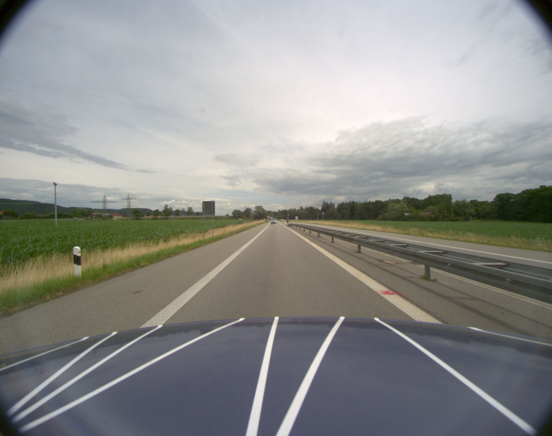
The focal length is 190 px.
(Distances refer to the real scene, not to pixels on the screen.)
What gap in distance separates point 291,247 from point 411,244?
8.23m

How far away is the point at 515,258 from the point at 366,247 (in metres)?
6.89

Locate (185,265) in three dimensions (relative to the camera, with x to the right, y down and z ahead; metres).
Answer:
(-3.48, 1.73, 7.37)

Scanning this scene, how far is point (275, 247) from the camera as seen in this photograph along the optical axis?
11.3m

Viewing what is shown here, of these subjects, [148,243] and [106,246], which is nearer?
[106,246]

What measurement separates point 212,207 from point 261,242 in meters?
6.23

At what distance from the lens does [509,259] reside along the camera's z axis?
26.5 ft

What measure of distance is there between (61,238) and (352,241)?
104ft

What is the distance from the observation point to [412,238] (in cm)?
1612

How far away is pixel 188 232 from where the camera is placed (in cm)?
3201

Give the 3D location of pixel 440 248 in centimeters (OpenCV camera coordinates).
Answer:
(929, 161, 1100)

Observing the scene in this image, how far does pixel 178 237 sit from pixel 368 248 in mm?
25725

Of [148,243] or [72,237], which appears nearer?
[148,243]

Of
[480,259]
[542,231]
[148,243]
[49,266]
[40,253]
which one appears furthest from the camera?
[542,231]

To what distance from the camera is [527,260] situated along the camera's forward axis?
25.8 feet

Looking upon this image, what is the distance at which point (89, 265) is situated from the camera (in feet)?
37.3

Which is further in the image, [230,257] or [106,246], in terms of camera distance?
[106,246]

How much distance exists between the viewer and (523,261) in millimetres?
7754

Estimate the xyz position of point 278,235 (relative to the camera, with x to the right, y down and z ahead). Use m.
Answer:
(0.15, 1.57, 19.16)

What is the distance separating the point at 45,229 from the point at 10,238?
58.8 ft

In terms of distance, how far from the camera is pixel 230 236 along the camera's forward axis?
1971 centimetres

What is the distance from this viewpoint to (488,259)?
826 cm

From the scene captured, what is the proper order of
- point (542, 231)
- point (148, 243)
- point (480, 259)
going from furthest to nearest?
point (542, 231) > point (148, 243) > point (480, 259)
